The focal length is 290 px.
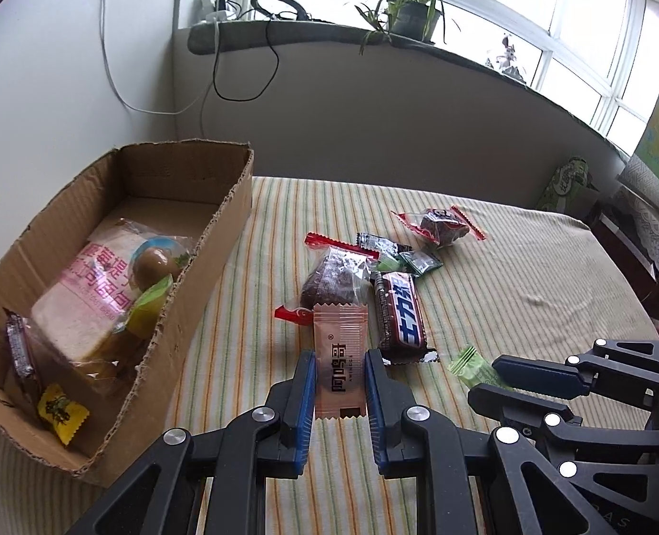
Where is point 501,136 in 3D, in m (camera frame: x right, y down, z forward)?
(0.463, -0.366, 0.646)

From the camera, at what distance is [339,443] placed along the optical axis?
136 millimetres

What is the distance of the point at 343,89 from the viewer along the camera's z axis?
0.565 metres

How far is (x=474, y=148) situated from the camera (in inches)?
26.53

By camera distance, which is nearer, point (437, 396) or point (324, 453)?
point (324, 453)

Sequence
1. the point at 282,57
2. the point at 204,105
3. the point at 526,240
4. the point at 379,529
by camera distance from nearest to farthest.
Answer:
the point at 379,529 → the point at 526,240 → the point at 282,57 → the point at 204,105

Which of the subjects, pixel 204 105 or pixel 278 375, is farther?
pixel 204 105

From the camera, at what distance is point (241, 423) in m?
0.072

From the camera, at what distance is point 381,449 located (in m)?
0.068

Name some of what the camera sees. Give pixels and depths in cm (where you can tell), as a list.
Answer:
- cardboard box (212,247)
- plant (413,14)
- clear wrapper (334,278)
- striped cloth (513,276): 25.8 cm
- pink candy packet (340,347): 11.3 cm

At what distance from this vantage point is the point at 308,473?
0.123 metres

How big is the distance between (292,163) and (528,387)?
0.672 m

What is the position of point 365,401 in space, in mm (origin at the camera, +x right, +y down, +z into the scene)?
(14, 54, 109)

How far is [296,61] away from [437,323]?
0.593m

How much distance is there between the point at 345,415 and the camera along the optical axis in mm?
109

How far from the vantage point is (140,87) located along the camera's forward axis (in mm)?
378

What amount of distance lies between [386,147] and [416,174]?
117 mm

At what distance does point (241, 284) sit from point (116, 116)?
0.401m
